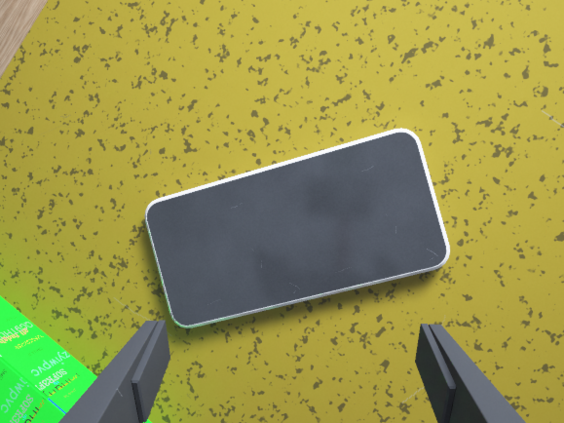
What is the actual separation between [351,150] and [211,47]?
0.311 feet

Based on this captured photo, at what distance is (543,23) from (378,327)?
170 mm

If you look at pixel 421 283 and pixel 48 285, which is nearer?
pixel 421 283

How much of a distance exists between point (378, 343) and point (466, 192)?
8.9 centimetres

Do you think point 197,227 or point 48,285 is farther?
point 48,285

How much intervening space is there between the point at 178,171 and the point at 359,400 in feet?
0.51

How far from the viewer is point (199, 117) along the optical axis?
227mm

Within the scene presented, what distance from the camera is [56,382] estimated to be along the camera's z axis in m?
0.22

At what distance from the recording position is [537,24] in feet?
0.67

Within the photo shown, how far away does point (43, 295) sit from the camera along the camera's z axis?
244 mm

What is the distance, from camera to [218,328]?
23.0 cm

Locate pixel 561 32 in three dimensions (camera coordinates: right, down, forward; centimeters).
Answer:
(13.5, -8.6, 20.2)

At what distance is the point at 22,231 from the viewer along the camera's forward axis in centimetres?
24.4

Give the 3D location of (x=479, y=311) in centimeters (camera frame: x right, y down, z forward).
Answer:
(9.9, 5.0, 21.2)

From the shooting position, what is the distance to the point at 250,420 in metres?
0.23

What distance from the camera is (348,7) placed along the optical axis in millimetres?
215
